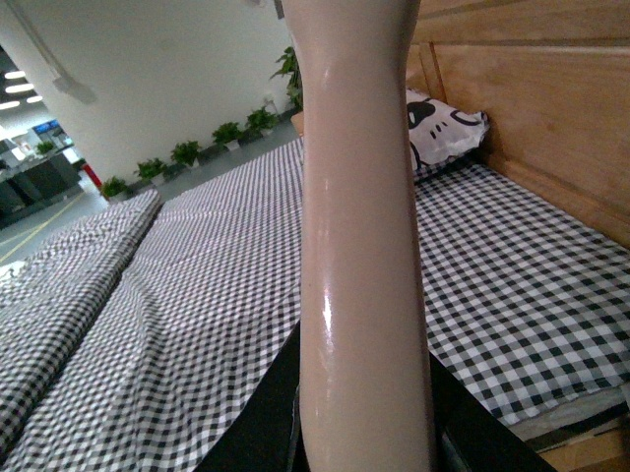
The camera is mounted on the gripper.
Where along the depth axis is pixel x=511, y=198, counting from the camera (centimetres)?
69.3 centimetres
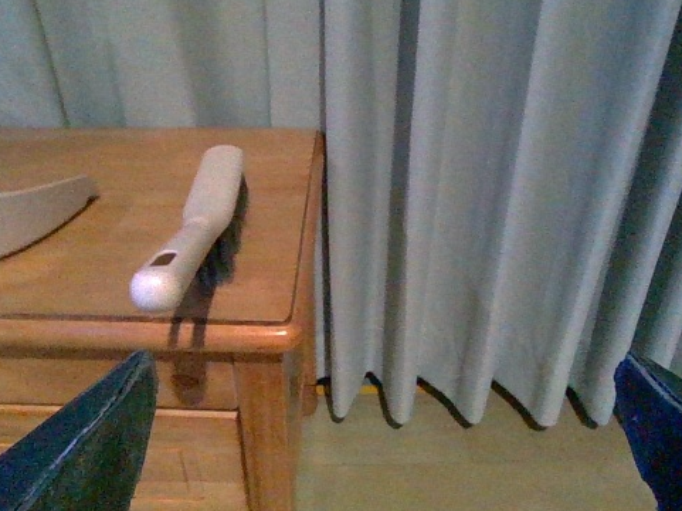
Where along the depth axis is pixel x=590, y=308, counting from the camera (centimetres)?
86.8 centimetres
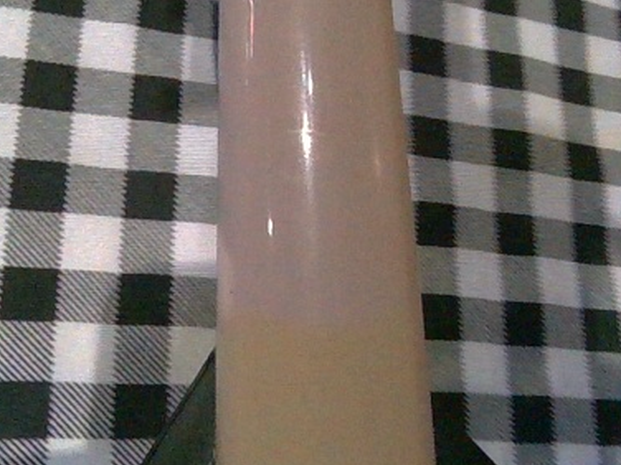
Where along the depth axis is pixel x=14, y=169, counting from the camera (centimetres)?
11.3 centimetres
